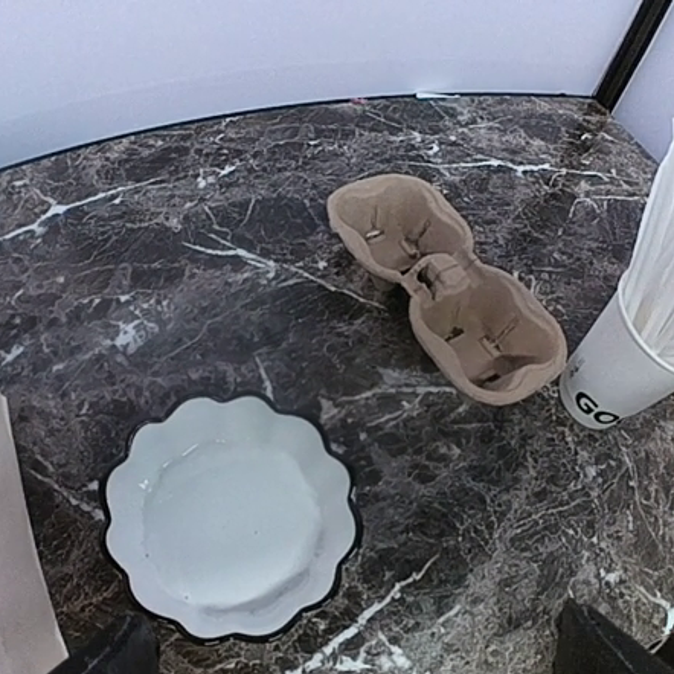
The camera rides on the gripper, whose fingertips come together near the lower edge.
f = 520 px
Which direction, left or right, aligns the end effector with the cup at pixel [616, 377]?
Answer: Right, no doubt.
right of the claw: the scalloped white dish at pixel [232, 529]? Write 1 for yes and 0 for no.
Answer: 0
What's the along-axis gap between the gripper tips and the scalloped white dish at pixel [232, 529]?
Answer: Approximately 16 cm.
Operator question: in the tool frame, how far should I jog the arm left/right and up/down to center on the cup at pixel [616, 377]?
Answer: The in-plane displacement from the gripper axis to the cup at pixel [616, 377] amounts to 18 cm to the right and 5 cm down.
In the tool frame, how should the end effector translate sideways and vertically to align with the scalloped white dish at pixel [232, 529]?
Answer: Move the gripper 7 cm to the left and 12 cm down.
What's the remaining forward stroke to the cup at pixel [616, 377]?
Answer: Approx. 22 cm.
